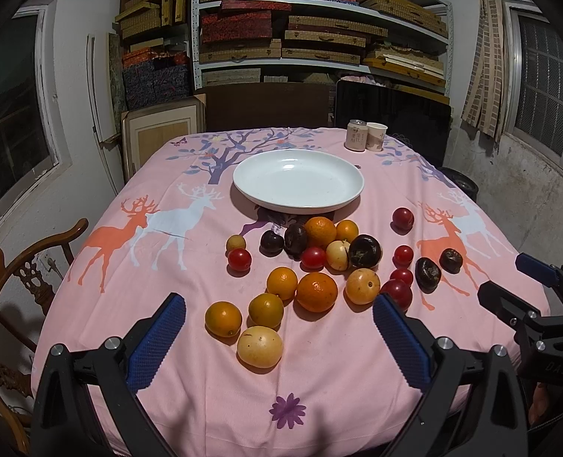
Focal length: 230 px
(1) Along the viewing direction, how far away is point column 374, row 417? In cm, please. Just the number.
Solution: 13.9
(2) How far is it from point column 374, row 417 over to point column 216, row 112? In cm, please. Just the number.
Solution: 161.0
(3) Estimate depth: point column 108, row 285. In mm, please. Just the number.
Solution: 243
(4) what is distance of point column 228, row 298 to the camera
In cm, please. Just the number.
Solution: 25.7
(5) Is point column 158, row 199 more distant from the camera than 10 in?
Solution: Yep
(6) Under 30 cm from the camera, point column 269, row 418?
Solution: Yep
